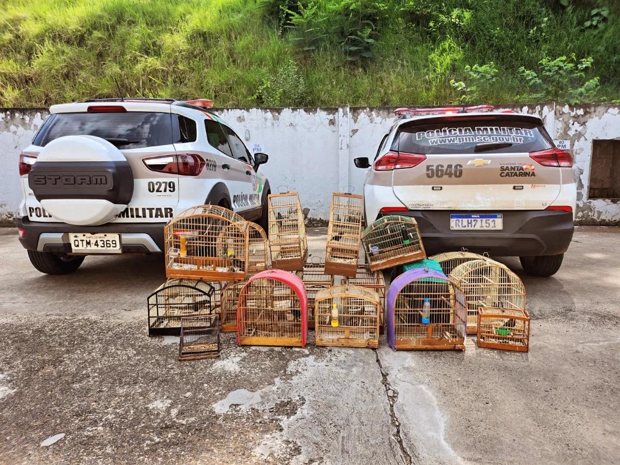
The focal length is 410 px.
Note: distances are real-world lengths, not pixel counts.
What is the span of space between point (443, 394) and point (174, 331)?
194 centimetres

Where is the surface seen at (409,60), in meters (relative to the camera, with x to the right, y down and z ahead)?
(2.58, -4.47, 10.76)

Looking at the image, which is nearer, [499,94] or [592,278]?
[592,278]

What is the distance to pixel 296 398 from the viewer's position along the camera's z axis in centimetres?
226

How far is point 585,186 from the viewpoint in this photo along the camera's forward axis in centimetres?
780

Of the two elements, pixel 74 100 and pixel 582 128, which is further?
pixel 74 100

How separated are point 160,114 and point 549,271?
4.33m

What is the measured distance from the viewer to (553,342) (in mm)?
2947

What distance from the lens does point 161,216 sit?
381 centimetres

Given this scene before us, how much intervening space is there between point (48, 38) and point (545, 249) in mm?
14290

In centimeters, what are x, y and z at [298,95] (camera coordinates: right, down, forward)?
(-26, -308, 932)

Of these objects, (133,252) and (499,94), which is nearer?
(133,252)

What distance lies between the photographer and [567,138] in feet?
25.3

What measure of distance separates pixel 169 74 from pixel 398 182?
9.32m

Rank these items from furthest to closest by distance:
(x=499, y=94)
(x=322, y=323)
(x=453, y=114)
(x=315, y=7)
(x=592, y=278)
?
(x=315, y=7) > (x=499, y=94) > (x=592, y=278) > (x=453, y=114) > (x=322, y=323)

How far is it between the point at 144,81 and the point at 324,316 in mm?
10109

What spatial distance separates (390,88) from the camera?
9.58m

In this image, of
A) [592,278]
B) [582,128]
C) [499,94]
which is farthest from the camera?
[499,94]

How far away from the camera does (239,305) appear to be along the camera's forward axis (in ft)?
9.53

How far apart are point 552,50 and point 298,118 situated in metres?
8.42

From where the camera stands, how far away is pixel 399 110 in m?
5.79

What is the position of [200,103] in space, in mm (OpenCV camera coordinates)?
(-1567, -1848, 5918)

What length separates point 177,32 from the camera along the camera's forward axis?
40.7ft
